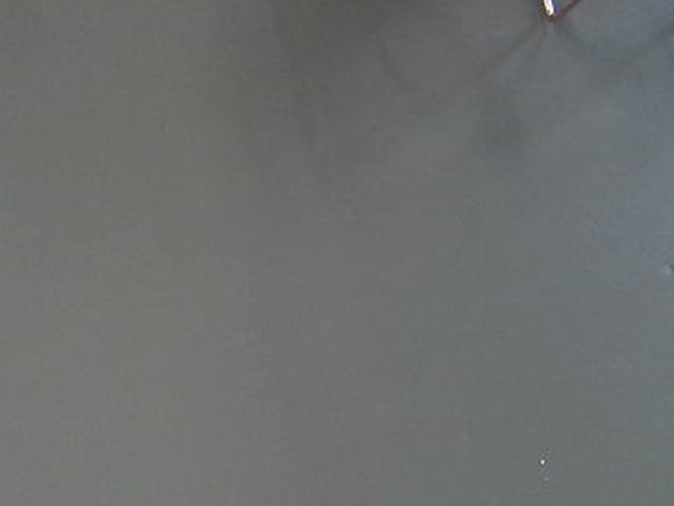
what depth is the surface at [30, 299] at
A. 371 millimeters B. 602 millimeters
A.

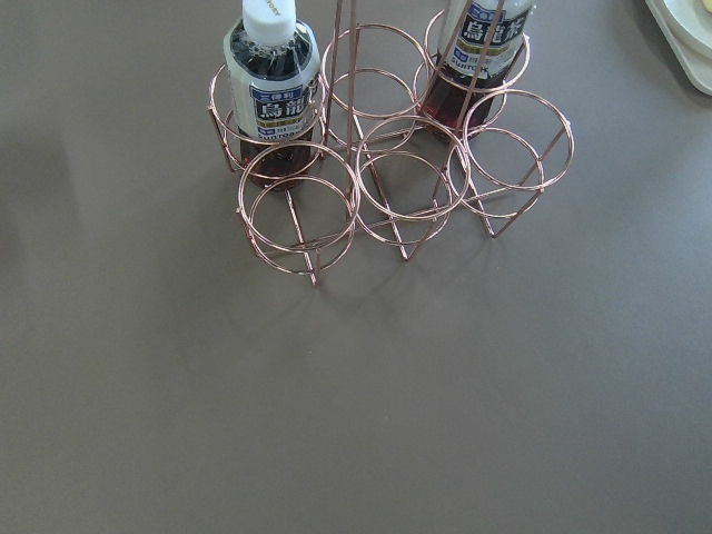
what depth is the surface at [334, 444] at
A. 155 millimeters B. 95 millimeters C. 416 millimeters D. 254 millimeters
C.

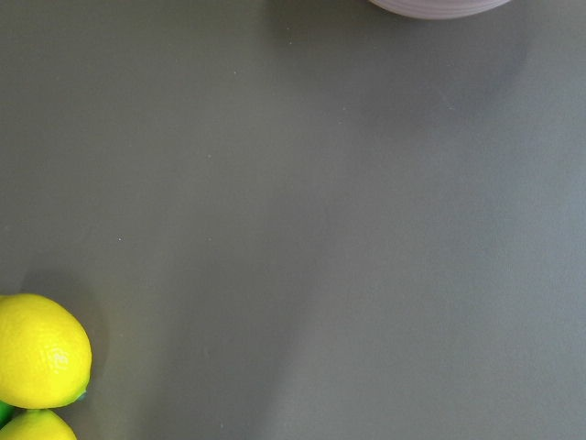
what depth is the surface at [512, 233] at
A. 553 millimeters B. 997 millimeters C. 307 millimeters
C.

